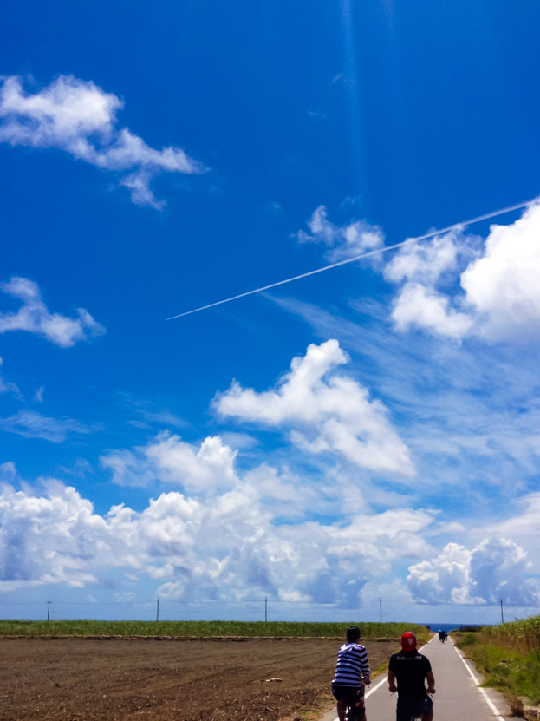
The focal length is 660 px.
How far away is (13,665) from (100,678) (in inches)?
377

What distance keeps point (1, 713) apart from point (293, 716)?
276 inches

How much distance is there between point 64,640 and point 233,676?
134ft

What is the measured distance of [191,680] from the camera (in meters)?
25.1

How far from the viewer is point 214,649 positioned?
51.6 m

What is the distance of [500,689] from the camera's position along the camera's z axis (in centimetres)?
2223

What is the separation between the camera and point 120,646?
53.2 m

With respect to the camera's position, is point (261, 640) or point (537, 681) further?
point (261, 640)

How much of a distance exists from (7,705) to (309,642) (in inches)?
2310

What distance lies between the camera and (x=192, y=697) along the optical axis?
19.3 metres

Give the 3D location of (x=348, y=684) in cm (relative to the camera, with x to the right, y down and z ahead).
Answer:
(121, 497, 1013)

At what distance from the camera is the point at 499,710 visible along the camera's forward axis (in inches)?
662

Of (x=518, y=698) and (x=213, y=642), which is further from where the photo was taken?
(x=213, y=642)

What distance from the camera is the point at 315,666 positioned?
33724 mm

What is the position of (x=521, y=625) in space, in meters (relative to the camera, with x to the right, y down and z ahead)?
(15.32, 16.15, 40.36)

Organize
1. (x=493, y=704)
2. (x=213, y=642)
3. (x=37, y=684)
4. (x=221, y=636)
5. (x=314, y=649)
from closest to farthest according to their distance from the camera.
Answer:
(x=493, y=704) → (x=37, y=684) → (x=314, y=649) → (x=213, y=642) → (x=221, y=636)

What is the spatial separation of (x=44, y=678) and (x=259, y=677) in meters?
8.55

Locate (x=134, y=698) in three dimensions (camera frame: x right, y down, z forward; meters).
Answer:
(-3.86, 9.65, 18.78)

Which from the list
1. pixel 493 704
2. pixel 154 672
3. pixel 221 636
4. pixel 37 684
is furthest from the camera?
pixel 221 636

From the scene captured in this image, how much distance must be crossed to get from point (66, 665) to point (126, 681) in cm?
1018

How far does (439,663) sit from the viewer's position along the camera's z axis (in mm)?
36629

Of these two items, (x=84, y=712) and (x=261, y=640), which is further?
(x=261, y=640)

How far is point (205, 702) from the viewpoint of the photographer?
18.0 m
